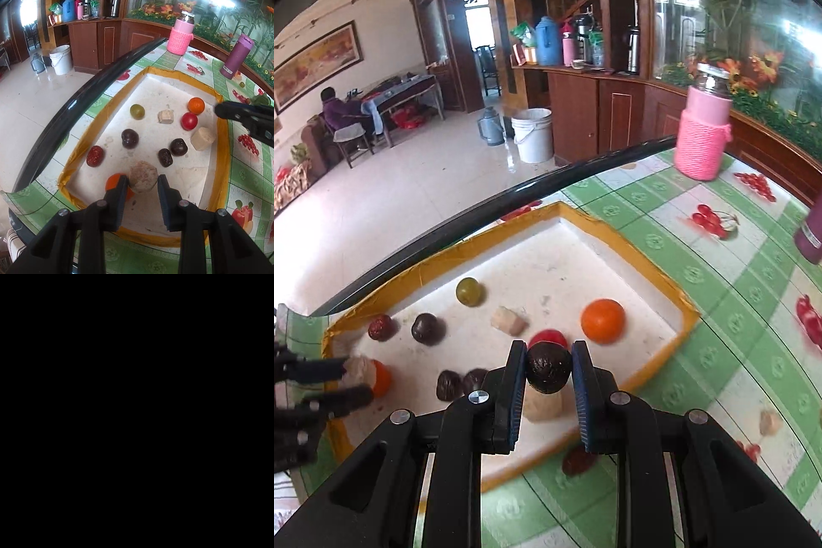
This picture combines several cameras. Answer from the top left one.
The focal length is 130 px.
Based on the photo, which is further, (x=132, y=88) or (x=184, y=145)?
(x=132, y=88)

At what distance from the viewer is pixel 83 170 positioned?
163mm

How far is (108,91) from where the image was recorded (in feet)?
0.815

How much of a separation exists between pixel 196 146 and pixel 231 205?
0.128 m

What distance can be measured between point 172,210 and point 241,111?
0.428 feet

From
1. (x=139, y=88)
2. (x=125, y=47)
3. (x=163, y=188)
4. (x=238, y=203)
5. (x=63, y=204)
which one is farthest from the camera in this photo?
(x=125, y=47)

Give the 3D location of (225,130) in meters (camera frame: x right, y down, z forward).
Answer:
(0.150, -0.014, 0.185)

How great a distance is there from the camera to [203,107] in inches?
8.90

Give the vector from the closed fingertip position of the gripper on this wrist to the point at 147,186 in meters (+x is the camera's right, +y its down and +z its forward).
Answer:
(0.005, 0.003, -0.015)

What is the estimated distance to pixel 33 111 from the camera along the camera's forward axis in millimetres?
1094

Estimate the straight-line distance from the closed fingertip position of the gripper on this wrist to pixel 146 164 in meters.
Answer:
0.018

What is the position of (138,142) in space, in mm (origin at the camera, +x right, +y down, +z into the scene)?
(2, 9, 197)

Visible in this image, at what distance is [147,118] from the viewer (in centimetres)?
22.3

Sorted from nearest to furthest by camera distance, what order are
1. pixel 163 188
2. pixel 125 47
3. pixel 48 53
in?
pixel 163 188 → pixel 125 47 → pixel 48 53

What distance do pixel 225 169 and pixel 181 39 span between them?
44.0 centimetres

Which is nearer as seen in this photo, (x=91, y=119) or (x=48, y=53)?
(x=91, y=119)

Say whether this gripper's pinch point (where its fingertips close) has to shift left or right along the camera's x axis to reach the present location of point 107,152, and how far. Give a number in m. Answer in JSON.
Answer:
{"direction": "left", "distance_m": 0.047}

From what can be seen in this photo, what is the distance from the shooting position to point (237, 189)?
17.4 cm

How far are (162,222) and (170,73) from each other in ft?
0.927

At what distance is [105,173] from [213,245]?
15.1 centimetres

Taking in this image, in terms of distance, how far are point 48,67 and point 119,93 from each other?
7.445 ft

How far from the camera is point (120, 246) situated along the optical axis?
11.0cm

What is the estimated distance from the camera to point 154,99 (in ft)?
0.822

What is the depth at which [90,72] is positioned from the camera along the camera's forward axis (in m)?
1.426

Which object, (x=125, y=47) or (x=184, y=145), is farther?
(x=125, y=47)

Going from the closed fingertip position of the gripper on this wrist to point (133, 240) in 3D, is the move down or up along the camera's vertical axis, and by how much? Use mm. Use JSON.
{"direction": "down", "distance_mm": 56}

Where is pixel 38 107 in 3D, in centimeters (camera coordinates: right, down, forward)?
(-111.9, -35.5, 113.0)
